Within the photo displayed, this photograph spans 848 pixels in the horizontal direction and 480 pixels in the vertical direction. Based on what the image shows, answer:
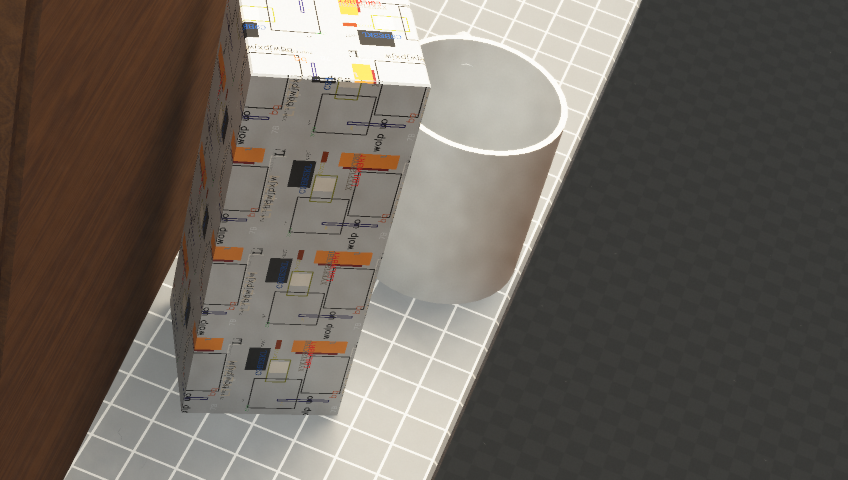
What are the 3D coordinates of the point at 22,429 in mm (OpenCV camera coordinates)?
(-144, 68, 724)

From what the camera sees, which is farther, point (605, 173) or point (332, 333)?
point (605, 173)

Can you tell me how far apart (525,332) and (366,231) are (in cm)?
126.4

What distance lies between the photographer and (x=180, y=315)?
90.1 centimetres

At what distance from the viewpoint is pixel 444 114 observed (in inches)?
39.34

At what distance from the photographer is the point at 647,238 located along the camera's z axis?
2230 millimetres

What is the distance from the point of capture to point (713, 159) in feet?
7.74

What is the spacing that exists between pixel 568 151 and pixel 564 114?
0.453 feet

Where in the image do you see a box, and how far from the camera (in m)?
(293,200), 0.807 m

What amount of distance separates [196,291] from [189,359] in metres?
0.03

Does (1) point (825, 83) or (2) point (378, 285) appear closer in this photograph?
(2) point (378, 285)

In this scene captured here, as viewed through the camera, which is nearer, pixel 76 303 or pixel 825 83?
pixel 76 303

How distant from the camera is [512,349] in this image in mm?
2058

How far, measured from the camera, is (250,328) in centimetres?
85.6

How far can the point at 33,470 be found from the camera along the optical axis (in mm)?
771

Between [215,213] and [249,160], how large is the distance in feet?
0.14

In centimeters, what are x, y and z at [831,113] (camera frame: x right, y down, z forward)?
(49.9, -15.5, 247.5)

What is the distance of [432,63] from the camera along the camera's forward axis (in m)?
0.97
